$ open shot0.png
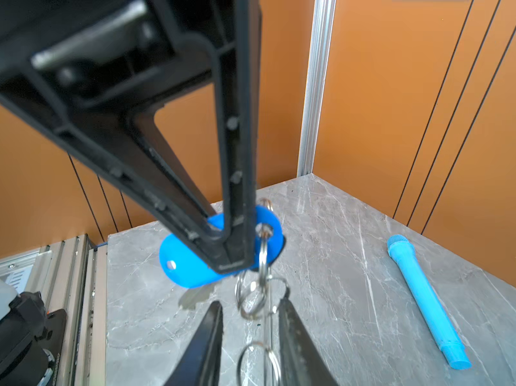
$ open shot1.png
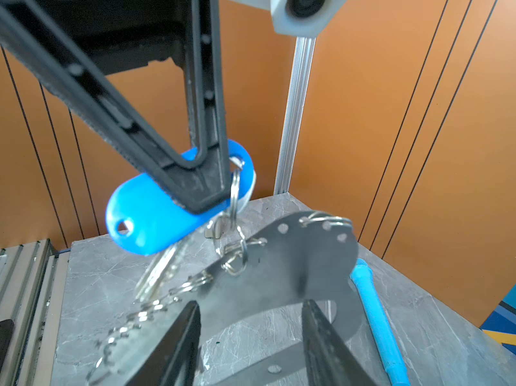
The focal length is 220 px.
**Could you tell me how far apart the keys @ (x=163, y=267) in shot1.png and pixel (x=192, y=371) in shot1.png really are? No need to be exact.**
roughly 4 cm

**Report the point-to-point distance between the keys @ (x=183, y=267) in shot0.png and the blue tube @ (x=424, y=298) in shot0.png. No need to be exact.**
It comes to 47 cm.

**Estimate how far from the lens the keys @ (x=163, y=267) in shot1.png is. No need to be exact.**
The depth is 7 cm.

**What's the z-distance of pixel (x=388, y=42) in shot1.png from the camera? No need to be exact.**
About 51 cm from the camera.

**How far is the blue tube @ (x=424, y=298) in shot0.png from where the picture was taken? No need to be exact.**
It's about 40 cm away.

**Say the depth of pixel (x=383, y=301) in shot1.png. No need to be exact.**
49 cm, roughly.

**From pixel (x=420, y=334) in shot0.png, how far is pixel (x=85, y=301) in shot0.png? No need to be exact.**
approx 60 cm

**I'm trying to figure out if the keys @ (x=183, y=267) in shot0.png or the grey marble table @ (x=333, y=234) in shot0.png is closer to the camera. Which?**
That's the keys.

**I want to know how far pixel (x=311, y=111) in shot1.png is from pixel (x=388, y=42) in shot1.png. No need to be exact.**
Best guess: 26 cm.

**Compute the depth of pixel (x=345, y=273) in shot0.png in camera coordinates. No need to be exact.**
Approximately 47 cm.

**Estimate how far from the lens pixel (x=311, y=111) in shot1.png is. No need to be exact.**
I'd say 73 cm.

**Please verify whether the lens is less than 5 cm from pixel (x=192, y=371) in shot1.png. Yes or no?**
no

